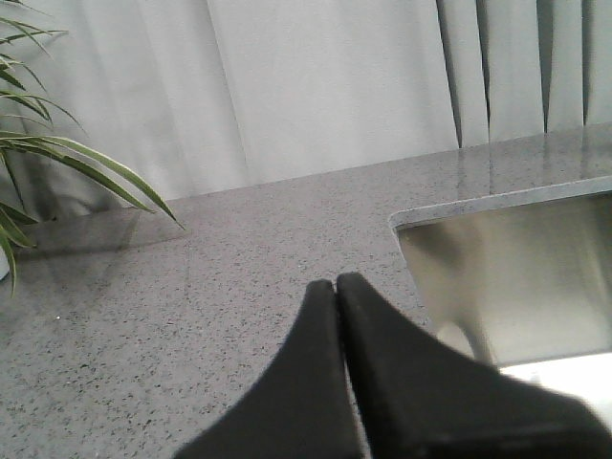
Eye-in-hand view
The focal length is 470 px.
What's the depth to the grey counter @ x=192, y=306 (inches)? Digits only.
14.5
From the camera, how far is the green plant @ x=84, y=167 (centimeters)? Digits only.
59.9
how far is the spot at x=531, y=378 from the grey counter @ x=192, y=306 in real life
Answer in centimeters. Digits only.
36.4
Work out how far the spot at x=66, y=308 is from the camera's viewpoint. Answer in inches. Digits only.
16.3
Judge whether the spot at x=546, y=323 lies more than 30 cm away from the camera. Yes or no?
yes
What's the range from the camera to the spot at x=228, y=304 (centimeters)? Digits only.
36.2
